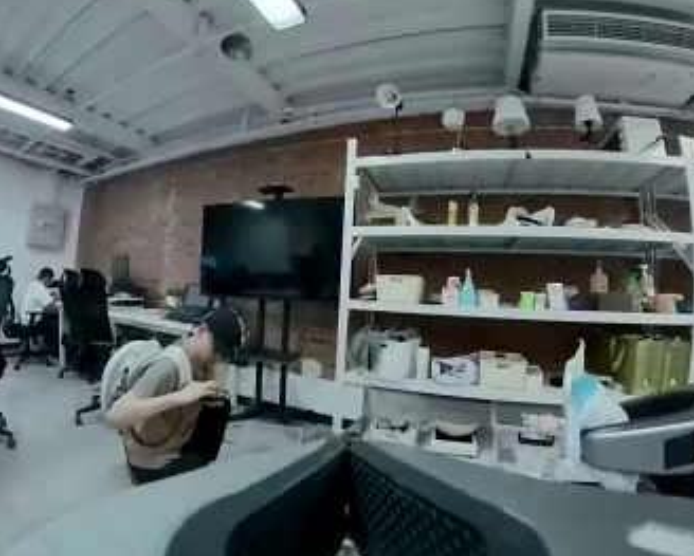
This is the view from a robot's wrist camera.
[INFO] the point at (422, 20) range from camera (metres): 1.78
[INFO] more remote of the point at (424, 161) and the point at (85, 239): point at (85, 239)
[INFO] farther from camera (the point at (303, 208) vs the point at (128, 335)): point at (128, 335)
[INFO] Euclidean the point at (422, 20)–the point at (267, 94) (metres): 1.40
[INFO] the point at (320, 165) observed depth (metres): 2.63
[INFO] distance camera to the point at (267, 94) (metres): 2.52
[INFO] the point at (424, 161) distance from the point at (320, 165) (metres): 1.15
